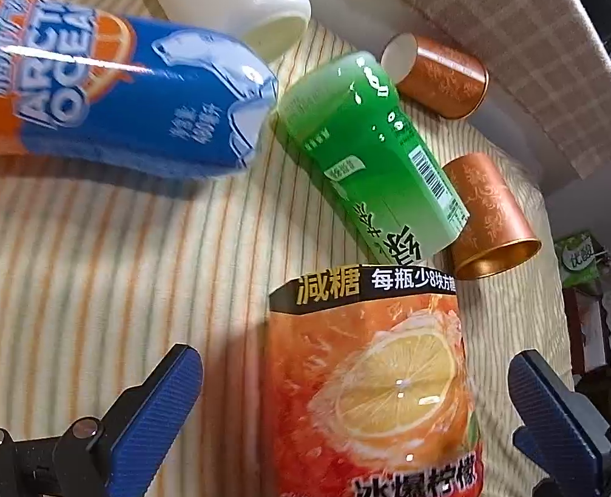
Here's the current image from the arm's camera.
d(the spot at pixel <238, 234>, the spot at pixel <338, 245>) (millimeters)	62
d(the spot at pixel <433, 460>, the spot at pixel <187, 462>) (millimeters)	96
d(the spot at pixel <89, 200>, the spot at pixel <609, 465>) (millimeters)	192
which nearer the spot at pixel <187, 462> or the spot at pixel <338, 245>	spot at pixel <187, 462>
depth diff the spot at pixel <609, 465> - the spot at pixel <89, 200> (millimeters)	-92
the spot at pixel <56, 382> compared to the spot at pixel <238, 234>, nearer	spot at pixel <56, 382>
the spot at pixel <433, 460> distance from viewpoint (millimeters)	99
